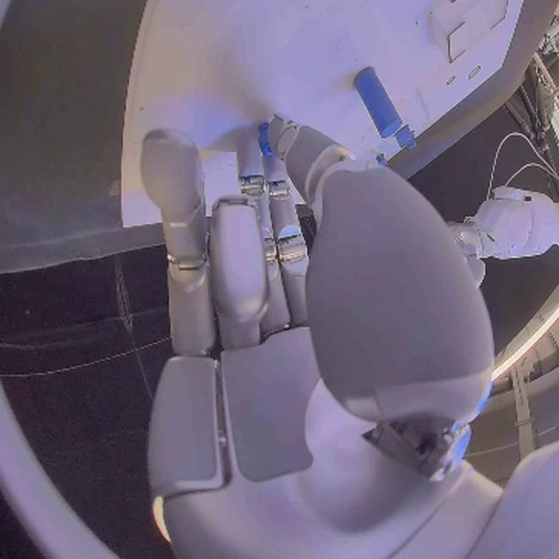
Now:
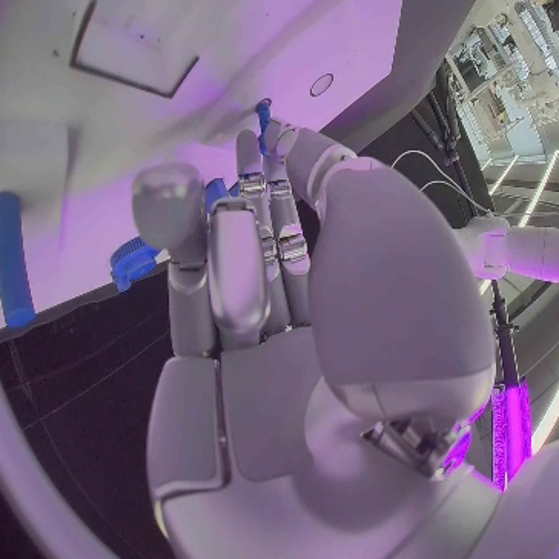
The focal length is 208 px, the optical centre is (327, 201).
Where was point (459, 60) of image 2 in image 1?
[543, 52]
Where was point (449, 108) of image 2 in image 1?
[538, 100]
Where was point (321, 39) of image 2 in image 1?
[482, 47]
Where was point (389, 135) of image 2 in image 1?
[486, 125]
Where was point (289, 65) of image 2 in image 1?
[468, 59]
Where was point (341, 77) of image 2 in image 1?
[480, 69]
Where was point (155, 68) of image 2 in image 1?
[455, 49]
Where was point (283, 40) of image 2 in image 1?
[471, 47]
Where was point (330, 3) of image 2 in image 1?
[490, 31]
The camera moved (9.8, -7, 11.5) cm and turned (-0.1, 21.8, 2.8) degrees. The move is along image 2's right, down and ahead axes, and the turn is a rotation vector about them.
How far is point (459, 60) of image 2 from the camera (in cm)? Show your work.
In image 1: (543, 52)
Lens distortion: too large to triangulate
Estimated depth ~ 272.1 cm
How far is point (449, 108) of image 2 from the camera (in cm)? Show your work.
In image 1: (538, 100)
Lens distortion: too large to triangulate
Estimated depth ~ 57.7 cm
